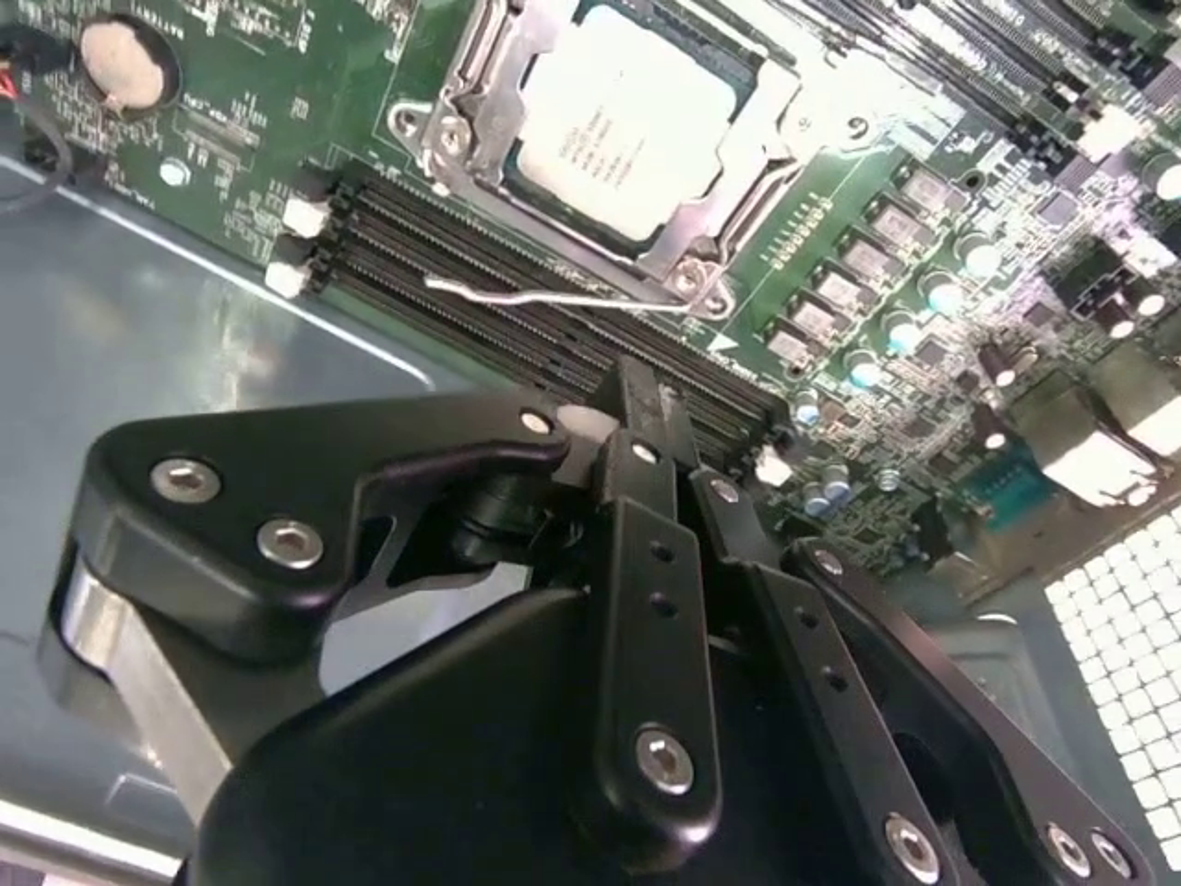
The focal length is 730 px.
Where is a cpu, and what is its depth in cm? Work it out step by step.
Position in the image: (619, 130)
Endpoints: (536, 66), (707, 185)
Size in pixels = √((707 − 536)² + (185 − 66)²) = 208 px
Physical size ≈ 4.9 cm
Depth = focal length × physical size / size in pixels = 730 × 4.9 / 208 = 17.2 cm
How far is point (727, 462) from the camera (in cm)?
23.2
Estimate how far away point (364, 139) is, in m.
0.189
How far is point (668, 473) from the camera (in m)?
0.119
